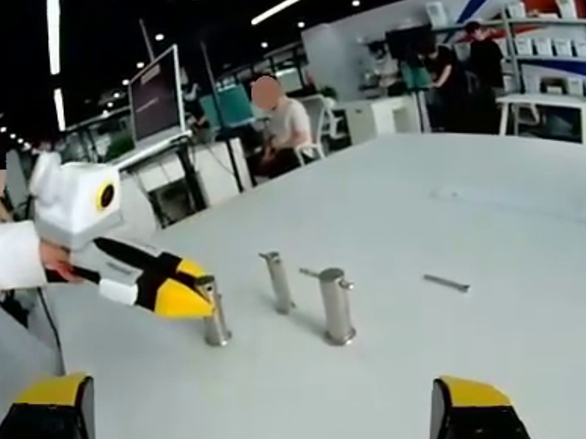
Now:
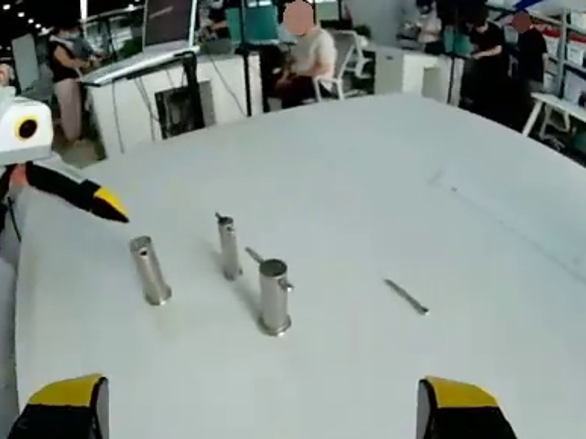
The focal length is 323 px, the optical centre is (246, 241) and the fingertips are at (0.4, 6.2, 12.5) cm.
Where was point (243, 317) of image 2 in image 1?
[307, 336]
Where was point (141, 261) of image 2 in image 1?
[206, 297]
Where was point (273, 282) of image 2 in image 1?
[334, 286]
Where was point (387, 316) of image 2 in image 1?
[435, 303]
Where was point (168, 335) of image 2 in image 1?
[240, 367]
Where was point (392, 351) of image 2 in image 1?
[448, 332]
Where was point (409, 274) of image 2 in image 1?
[442, 265]
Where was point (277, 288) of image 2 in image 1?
[339, 291]
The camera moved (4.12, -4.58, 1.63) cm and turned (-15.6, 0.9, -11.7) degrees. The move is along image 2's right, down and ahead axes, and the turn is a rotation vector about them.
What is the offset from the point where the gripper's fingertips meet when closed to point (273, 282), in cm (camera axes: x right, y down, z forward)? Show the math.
Same point in image 1: (334, 286)
Lens distortion: small
Corrected for the turn = (334, 286) rotated by (15.6, -0.9, 11.7) degrees = (326, 214)
Parallax in y = 214 - 282 = -68 px
Pixels from centre = 214 - 241 = -27 px
Depth = (focal length * move down - pixels from centre * move ahead) / parallax = (323 * (-4.58) - (-27) * 1.63) / (-68) = (-1479.34 - (-44.01)) / (-68) = -1435.33 / (-68) = 21.1 cm
Right of the camera = (x - centre x) * depth / focal length = (273 - 246) * 21.1 / 323 = 1.8 cm
Down from the camera = (y - centre y) * depth / focal length = (282 - 241) * 21.1 / 323 = 2.7 cm
Offset = (right, down, depth) - fingertips = (1.8, 2.7, 21.1) - (0.4, 6.2, 12.5) = (1.4, -3.5, 8.6) cm
Between the fingers? no
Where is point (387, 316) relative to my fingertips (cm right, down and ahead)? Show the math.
Same point in image 1: (435, 303)
Lens distortion: too large to triangulate
Depth: about 24.8 cm
Right of the camera: about 11.9 cm
Down from the camera: about 6.3 cm
Offset = (right, down, depth) - fingertips = (11.9, 6.3, 24.8) - (0.4, 6.2, 12.5) = (11.5, 0.1, 12.3) cm
Between the fingers? no
